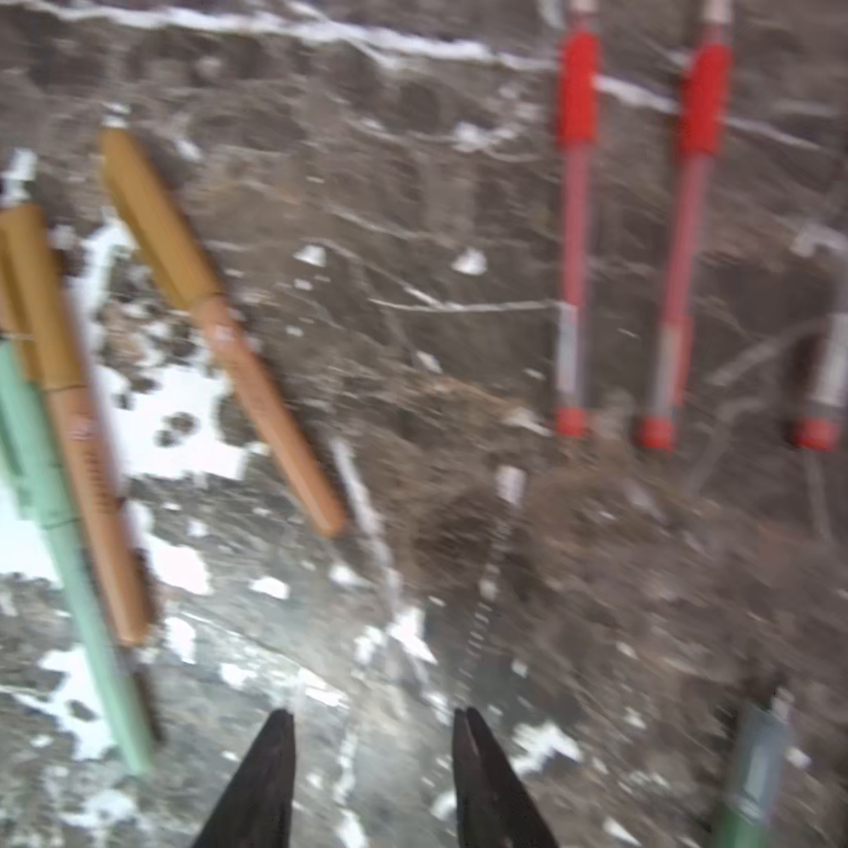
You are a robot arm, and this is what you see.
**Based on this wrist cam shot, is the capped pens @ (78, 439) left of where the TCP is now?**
Yep.

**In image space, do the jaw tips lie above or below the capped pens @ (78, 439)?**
Below.

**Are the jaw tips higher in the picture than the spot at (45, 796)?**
Yep.

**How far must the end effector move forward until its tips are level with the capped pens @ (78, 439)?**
Approximately 7.1 centimetres.

